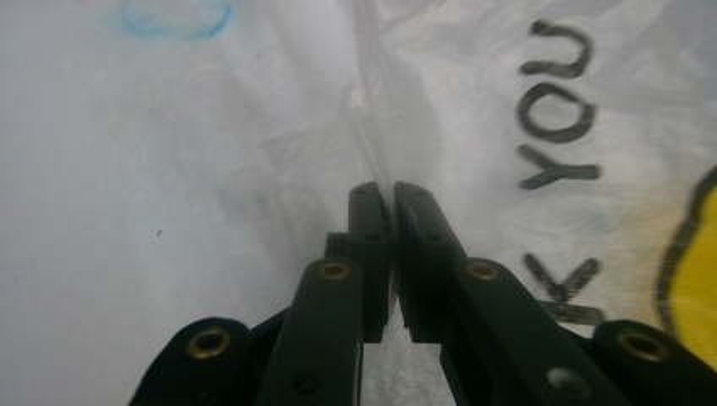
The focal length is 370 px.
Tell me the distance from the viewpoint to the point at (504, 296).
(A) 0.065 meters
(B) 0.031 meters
A
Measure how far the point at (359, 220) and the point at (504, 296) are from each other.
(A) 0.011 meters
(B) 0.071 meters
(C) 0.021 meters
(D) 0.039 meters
D
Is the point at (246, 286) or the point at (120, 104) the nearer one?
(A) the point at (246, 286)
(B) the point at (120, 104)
A
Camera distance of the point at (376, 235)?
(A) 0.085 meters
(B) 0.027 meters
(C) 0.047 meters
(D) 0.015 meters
A
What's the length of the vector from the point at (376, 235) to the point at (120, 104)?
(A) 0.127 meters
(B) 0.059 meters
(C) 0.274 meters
A
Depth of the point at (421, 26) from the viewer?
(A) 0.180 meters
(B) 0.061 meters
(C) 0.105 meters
A
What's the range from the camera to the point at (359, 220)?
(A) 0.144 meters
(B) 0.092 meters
B
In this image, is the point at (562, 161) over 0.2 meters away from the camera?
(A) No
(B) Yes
A
